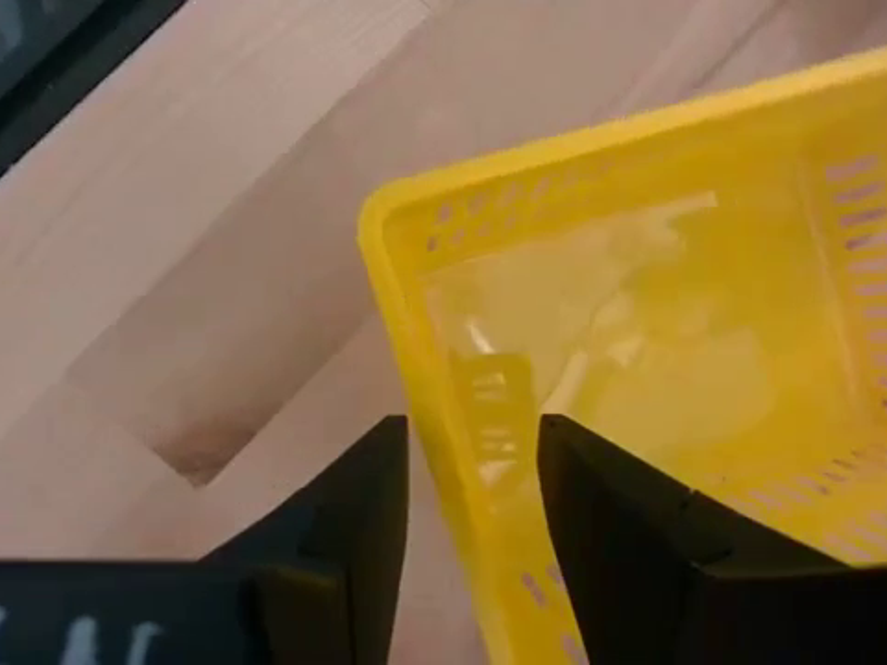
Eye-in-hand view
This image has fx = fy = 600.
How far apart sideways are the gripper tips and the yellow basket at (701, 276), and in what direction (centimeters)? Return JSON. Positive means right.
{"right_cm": 7.2}
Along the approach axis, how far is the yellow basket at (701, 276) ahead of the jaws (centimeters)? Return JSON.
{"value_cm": 7.1}
